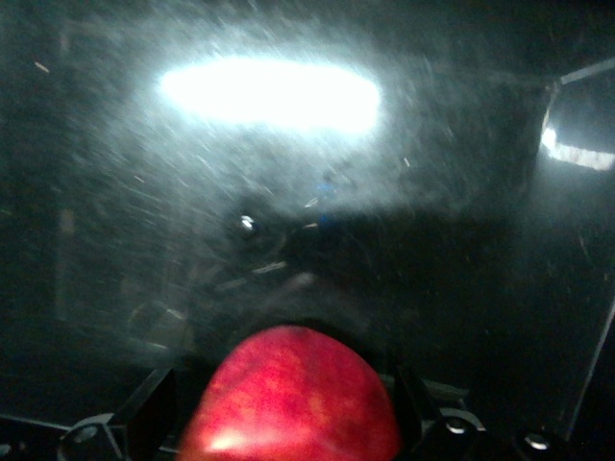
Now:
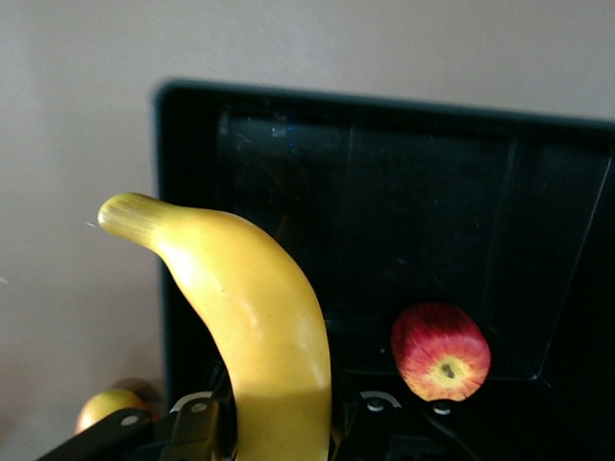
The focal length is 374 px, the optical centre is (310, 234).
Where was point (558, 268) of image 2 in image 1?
[583, 281]
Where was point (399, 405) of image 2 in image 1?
on the gripper
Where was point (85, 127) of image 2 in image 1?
out of view
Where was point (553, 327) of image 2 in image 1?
[572, 415]
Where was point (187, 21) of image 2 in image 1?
out of view
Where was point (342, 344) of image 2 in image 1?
[133, 384]
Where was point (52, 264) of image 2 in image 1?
out of view
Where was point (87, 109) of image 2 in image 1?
out of view
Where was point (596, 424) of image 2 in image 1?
out of view
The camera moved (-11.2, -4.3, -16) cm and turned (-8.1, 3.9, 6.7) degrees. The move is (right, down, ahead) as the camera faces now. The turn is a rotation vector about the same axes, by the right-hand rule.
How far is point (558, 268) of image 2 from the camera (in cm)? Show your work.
Match in image 1: (583, 281)
Lens distortion: small
Corrected for the turn = (583, 281) rotated by (8.1, -3.9, -6.7) degrees = (546, 198)
Disparity in y = 198 − 268 = -70 px
Pixels from centre = 198 − 234 = -36 px
Depth = (focal length × move down − pixels from centre × move ahead) / disparity = (374 × (-4.3) − (-36) × (-16)) / (-70) = (-1608.2 − 576) / (-70) = -2184.2 / (-70) = 31.2 cm
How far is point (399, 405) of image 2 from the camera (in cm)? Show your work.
Match in image 1: it moves with the camera, so can't triangulate
Estimated depth ≈ 11.9 cm
